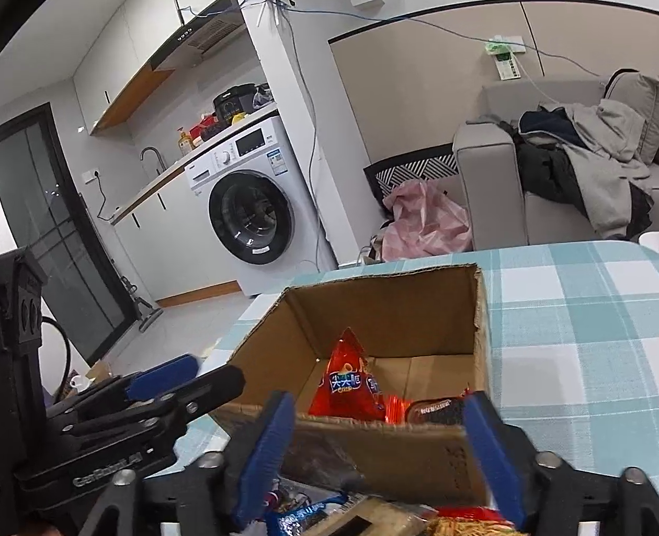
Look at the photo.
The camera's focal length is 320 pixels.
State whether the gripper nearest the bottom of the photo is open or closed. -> It is open.
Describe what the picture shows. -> A robot gripper with blue pads is in front of an open cardboard box holding snack packets on a checked tablecloth, with more packets in front of the box and a washing machine, kitchen counter and grey sofa in the background.
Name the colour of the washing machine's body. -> The washing machine's body is white.
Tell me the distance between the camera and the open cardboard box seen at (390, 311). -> 33.0 cm.
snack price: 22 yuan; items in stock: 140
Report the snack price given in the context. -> 22 yuan
